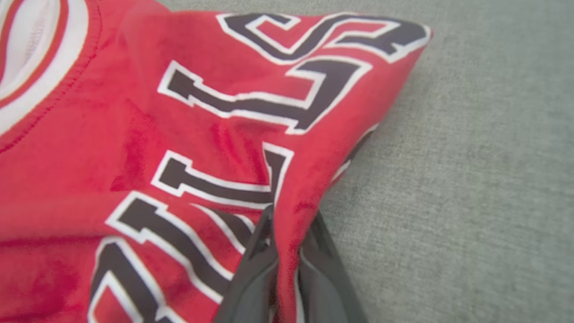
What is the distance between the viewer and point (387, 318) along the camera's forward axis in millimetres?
79

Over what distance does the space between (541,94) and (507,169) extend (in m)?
0.032

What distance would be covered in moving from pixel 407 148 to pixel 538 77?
0.167ft

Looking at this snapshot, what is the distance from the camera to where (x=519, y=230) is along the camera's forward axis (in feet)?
0.266

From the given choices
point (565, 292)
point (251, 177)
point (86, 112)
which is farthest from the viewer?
point (86, 112)

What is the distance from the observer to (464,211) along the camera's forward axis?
8.8 cm

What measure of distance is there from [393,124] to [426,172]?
0.87 inches

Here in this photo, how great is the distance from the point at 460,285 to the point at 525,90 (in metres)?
0.070

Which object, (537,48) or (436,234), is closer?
(436,234)

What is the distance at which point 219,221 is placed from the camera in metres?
0.096

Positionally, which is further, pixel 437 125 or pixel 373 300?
pixel 437 125

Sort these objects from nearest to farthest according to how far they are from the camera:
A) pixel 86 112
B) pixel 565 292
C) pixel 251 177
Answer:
pixel 565 292 → pixel 251 177 → pixel 86 112

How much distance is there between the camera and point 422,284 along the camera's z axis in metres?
0.081

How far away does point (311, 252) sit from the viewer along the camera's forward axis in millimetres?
76

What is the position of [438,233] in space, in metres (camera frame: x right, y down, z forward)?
(0.043, 0.021, 0.087)

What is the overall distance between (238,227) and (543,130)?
10.0cm

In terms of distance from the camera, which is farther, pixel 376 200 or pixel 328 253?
pixel 376 200

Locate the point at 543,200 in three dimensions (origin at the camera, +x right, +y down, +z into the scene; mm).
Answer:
(71, 11, 83)

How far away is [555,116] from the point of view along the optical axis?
95 millimetres

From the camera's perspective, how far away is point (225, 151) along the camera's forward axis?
0.362ft

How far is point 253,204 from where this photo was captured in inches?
3.94

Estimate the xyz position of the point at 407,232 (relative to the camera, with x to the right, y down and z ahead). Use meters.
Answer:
(0.035, 0.021, 0.089)

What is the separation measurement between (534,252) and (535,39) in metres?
0.082
